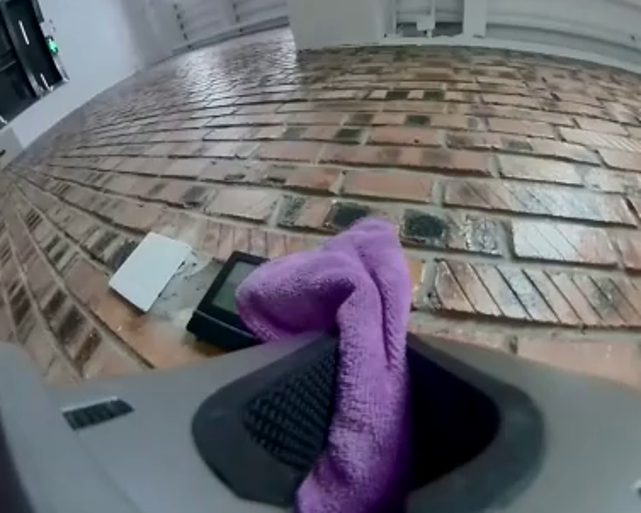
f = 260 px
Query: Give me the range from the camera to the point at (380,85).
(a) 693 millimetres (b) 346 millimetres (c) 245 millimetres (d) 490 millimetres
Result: (d)
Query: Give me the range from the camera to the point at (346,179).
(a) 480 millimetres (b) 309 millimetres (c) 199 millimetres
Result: (b)
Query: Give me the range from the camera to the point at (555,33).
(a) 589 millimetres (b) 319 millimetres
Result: (a)
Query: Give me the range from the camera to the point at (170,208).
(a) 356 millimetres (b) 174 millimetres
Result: (a)
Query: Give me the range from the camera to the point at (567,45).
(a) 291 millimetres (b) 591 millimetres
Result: (b)
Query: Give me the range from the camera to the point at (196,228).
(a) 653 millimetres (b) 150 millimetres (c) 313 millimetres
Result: (c)
